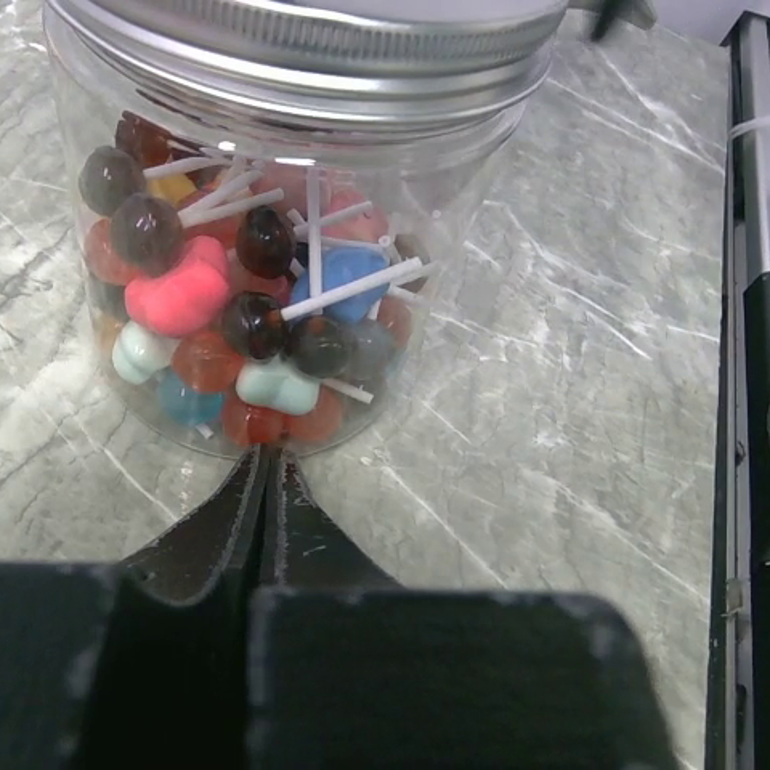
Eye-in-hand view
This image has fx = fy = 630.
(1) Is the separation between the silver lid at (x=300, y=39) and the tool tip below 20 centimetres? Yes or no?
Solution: Yes.
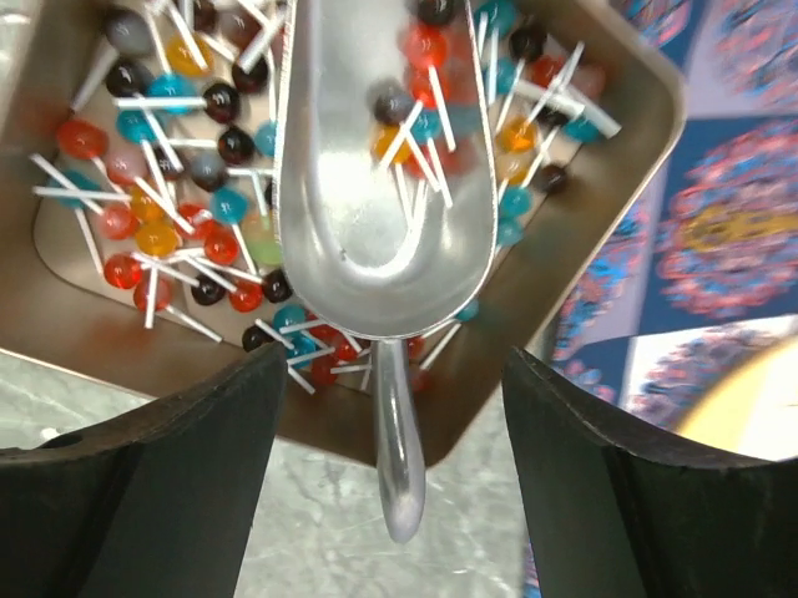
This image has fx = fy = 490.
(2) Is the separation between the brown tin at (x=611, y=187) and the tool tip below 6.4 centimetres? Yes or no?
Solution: No.
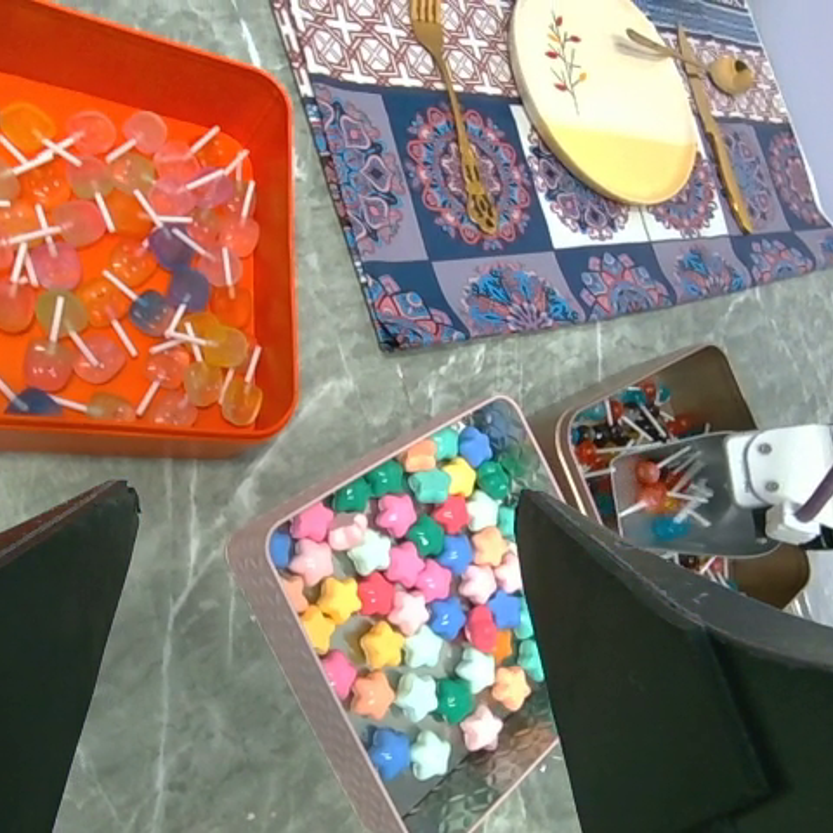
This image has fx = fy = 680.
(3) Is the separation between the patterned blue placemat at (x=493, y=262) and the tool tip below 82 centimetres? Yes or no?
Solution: Yes.
